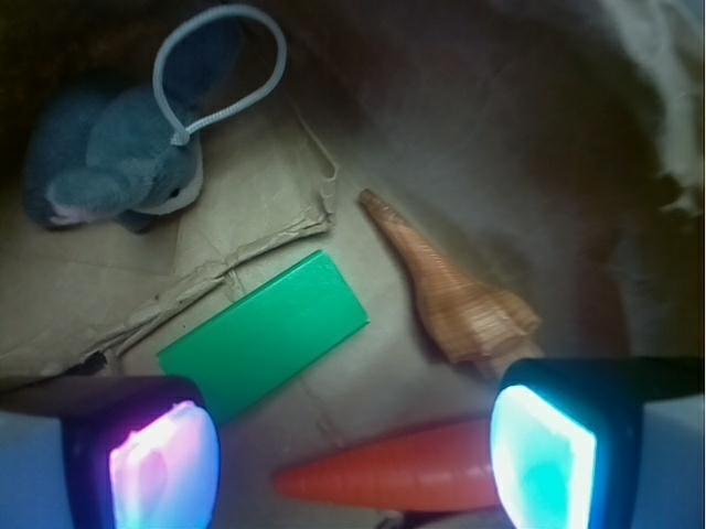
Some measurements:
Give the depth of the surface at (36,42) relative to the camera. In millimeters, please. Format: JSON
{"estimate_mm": 108}
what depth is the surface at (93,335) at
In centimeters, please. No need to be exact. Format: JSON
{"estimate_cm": 12}
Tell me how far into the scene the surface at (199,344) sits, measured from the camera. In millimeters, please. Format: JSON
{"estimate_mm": 109}
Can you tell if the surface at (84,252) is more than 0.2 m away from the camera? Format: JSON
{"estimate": false}
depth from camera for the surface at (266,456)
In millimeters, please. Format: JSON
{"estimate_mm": 123}
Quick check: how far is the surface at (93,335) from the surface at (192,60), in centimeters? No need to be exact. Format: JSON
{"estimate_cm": 9}
